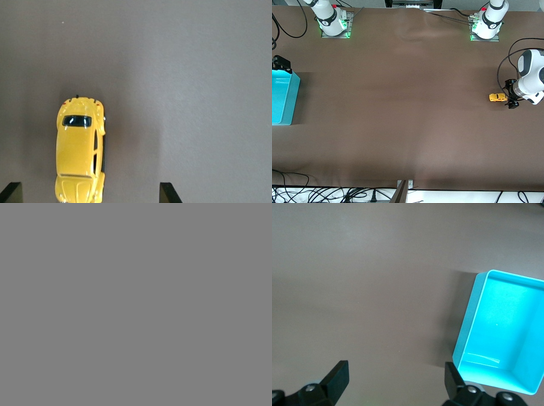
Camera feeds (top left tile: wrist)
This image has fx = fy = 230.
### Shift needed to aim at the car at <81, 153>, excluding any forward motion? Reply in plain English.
11 millimeters left and 12 millimeters up in the tool frame.

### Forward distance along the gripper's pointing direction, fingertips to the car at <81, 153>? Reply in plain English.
The car at <81, 153> is 38 millimeters ahead.

